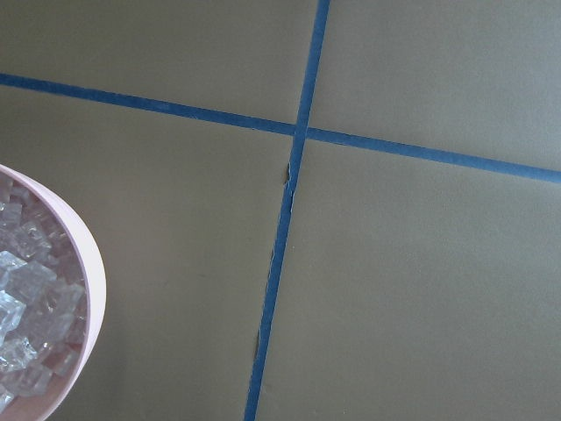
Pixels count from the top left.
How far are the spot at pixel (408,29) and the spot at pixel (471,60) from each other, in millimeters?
Approximately 61 mm.

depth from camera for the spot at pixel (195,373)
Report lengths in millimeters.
Approximately 361 mm.

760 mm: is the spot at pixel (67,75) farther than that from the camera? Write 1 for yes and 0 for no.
0

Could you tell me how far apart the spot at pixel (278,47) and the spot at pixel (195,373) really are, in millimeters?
Approximately 296 mm.

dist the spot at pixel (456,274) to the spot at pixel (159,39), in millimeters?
Approximately 333 mm.

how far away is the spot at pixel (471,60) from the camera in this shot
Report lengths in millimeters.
Approximately 355 mm.

